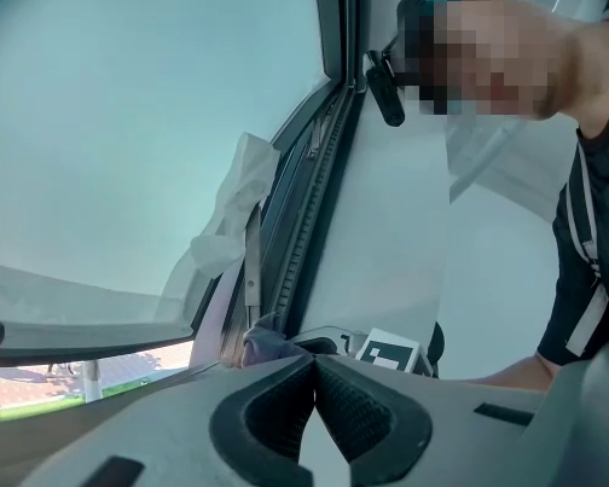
Prompt: Would you say the surface at <173, 261> sits under 5.8 inches away from the camera? Answer yes or no.
Response: No

Prompt: The surface at <402, 173> and the surface at <236, 134>: distance? Round it.
Response: The surface at <402, 173> and the surface at <236, 134> are 15 inches apart.

Prompt: Is the surface at <353, 185> or is the surface at <271, 264> the farther one from the camera?
Response: Of the two, the surface at <353, 185> and the surface at <271, 264>, the farther is the surface at <353, 185>.

